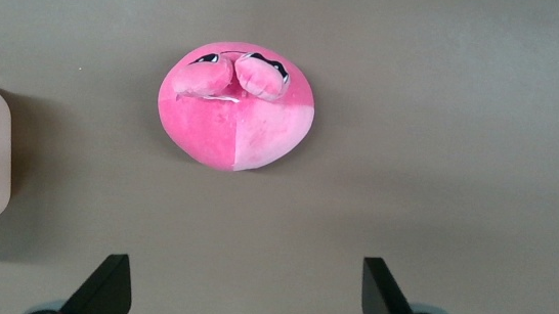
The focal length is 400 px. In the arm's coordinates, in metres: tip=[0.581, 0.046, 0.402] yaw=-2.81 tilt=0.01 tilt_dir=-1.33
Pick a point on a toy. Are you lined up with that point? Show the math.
Toy: at (237, 108)
Where the gripper would land: (264, 148)
Gap right in the picture ≈ -0.028 m
Gap up in the picture ≈ 0.047 m
Picture right, in the arm's axes = (cos(yaw), sin(yaw)) = (cos(-2.81), sin(-2.81)) = (-0.946, -0.326)
Picture up, in the arm's axes = (-sin(yaw), cos(yaw)) = (0.326, -0.946)
Move = gap right × picture right + gap up × picture up = -0.028 × (-0.946, -0.326) + 0.047 × (0.326, -0.946) = (0.042, -0.035) m
Goal = tip + move = (0.581, 0.046) + (0.042, -0.035) = (0.623, 0.011) m
Distance to move = √(0.042² + (-0.035)²) = 0.055 m
Lined up (within 0.02 m)? 0.055 ≥ 0.02, so no
